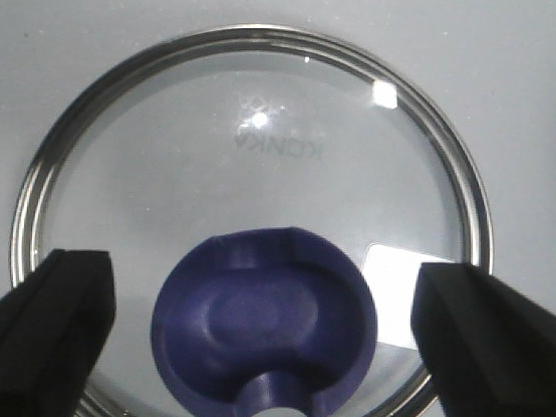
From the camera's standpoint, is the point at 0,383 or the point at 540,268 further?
the point at 540,268

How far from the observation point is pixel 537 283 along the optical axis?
0.661ft

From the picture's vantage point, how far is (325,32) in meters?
0.17

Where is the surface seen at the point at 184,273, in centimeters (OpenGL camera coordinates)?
(-2.4, -1.7, -12.9)

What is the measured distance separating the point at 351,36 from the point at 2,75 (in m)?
0.12

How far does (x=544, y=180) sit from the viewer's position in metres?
0.19

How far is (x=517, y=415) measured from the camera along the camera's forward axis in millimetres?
72

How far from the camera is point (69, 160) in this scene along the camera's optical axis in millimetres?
176

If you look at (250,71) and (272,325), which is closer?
(272,325)

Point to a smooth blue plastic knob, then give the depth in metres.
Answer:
[264, 336], 0.138 metres

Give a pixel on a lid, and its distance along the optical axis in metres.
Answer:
[249,159], 0.182 metres

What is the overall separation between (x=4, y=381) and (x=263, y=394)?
0.270ft

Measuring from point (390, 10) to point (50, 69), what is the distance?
4.83 inches

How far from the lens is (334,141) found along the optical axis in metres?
0.18

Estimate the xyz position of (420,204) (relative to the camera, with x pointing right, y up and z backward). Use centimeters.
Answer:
(5.4, 0.2, -19.1)

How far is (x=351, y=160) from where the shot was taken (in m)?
0.18

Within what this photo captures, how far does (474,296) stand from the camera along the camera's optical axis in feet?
0.31

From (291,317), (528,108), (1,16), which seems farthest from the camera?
(528,108)

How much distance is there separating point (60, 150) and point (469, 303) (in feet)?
0.47
